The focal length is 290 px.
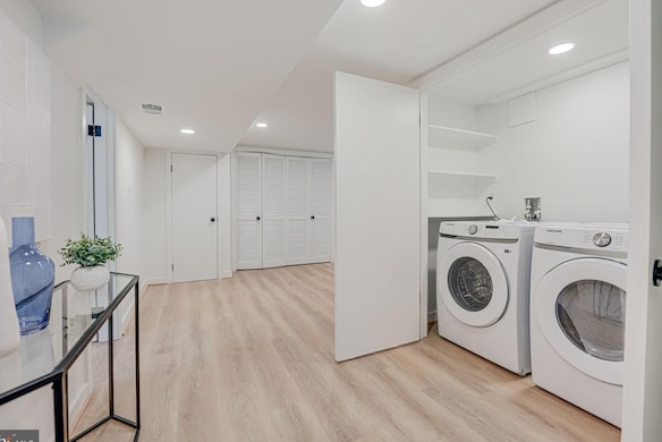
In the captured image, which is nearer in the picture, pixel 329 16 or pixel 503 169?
pixel 329 16

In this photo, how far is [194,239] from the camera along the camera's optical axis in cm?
427

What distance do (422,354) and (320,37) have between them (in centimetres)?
228

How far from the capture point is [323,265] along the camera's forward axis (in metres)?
5.48

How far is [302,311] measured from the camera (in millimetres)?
3112

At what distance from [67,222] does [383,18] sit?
6.52ft

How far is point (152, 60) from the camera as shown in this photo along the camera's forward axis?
1.54 metres

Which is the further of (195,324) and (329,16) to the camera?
(195,324)

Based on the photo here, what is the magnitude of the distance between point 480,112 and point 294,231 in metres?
3.54

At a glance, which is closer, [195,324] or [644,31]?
[644,31]

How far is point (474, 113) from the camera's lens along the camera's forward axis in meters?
2.95

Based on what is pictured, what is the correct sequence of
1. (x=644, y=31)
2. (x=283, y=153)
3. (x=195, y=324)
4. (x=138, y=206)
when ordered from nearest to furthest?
(x=644, y=31) < (x=195, y=324) < (x=138, y=206) < (x=283, y=153)

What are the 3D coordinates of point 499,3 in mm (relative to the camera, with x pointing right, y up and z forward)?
(870, 1127, 1497)

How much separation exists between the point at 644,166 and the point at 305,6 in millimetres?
1187

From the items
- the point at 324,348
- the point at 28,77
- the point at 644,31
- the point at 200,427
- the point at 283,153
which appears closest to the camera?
the point at 644,31

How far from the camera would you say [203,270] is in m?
4.34

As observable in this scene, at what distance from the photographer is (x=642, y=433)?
731 millimetres

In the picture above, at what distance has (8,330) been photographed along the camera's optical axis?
65cm

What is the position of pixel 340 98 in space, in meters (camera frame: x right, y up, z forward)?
(0.06, 0.83, 1.94)

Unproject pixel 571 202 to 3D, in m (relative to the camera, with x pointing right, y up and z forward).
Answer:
(1.87, 0.15, 2.31)

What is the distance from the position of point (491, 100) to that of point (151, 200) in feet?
14.1

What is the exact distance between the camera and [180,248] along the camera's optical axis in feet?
13.7

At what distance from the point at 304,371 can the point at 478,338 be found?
1249 mm
